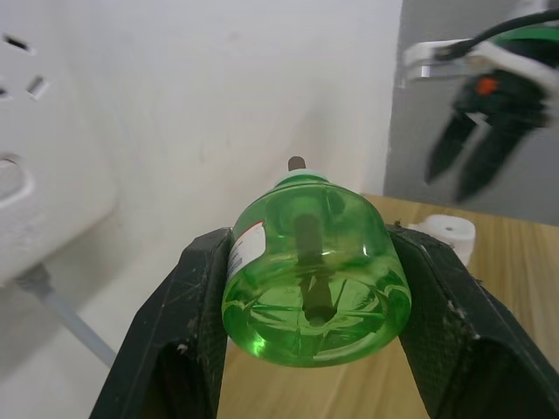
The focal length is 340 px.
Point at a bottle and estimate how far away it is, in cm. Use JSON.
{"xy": [317, 292], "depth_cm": 7.2}
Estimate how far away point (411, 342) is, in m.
0.076
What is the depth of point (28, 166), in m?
0.109
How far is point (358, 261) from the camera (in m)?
0.068
